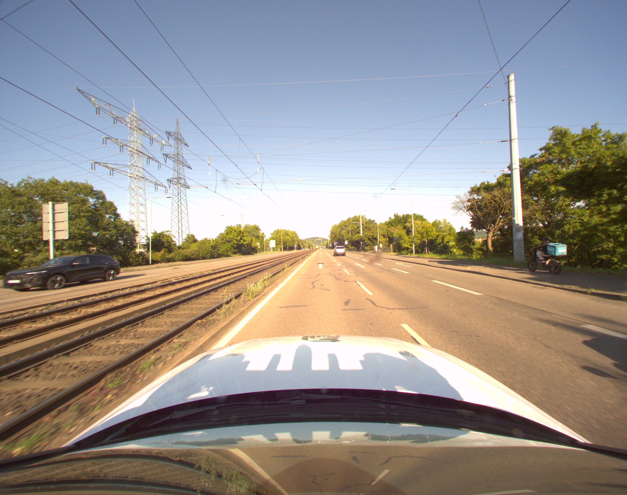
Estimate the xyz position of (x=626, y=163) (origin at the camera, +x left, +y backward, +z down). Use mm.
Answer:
(-10213, -7771, -2702)

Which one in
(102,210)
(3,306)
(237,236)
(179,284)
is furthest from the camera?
(237,236)

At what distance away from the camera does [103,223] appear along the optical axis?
28.3m

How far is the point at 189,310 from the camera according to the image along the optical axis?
651cm

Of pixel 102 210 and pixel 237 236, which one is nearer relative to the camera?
pixel 102 210

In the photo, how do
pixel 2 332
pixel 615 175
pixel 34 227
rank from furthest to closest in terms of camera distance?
pixel 34 227 → pixel 615 175 → pixel 2 332

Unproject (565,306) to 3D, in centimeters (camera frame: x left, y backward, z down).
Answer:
(-581, -550, 140)

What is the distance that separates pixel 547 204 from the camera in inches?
684

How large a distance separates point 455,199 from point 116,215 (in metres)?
43.4

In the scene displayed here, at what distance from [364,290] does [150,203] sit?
106 feet

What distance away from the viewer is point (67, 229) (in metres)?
19.4

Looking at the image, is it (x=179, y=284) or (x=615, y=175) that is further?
(x=179, y=284)

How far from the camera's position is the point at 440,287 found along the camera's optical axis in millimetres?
8291

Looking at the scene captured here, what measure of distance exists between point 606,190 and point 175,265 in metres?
35.5

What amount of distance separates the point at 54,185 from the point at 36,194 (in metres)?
5.30

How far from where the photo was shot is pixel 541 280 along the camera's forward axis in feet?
29.1

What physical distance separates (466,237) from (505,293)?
65.4ft

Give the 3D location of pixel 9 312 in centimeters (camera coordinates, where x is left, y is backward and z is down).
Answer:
(817, -621, 172)

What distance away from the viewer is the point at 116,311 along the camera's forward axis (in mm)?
5945

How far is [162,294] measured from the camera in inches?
337

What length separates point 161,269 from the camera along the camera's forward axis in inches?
876

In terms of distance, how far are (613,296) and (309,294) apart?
8.45m

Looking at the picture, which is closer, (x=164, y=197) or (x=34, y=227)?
(x=34, y=227)
